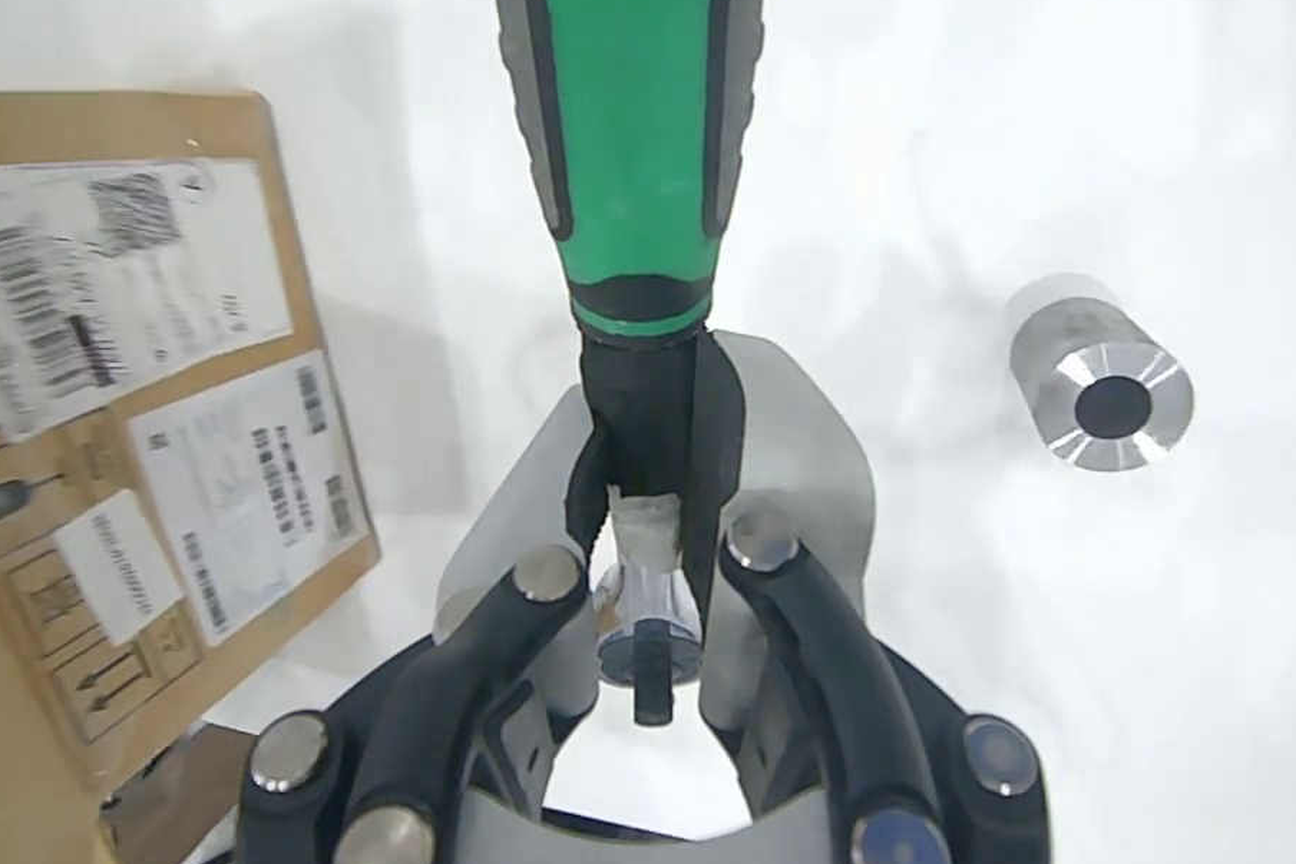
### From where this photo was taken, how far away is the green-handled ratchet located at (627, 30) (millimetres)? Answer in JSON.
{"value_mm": 69}

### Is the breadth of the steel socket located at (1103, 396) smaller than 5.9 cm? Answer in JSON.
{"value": true}

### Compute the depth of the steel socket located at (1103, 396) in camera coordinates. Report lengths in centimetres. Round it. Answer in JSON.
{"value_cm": 18}

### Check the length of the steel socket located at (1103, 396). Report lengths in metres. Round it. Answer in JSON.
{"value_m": 0.06}

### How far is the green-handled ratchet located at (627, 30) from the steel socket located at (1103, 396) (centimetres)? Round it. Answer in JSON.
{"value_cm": 17}

